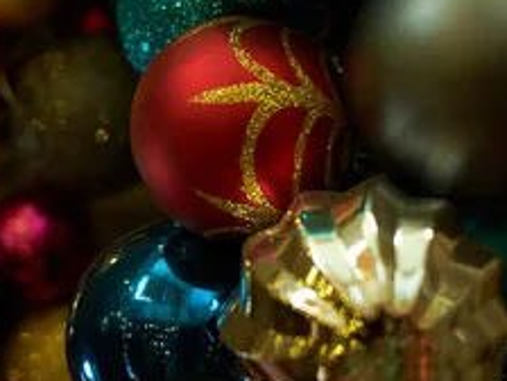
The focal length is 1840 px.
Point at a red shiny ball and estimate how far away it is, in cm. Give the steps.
Position in the image: (236, 125)
Endpoints: (155, 196), (322, 53)
Size in the image = √((322 - 155)² + (196 - 53)²) = 220 px
Real size ≈ 5.6 cm
Depth = focal length × real size / size in the image = 1840 × 5.6 / 220 = 46.8 cm
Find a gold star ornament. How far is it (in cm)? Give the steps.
Position in the image: (370, 323)
Endpoints: (238, 298), (503, 352)
Size in the image = √((503 - 238)² + (352 - 298)²) = 270 px
Real size ≈ 6.4 cm
Depth = focal length × real size / size in the image = 1840 × 6.4 / 270 = 43.6 cm
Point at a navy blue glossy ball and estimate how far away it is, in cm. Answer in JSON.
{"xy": [157, 341], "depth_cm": 48.2}
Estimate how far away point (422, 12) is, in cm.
44.7
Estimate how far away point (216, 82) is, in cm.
46.3
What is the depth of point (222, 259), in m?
0.496
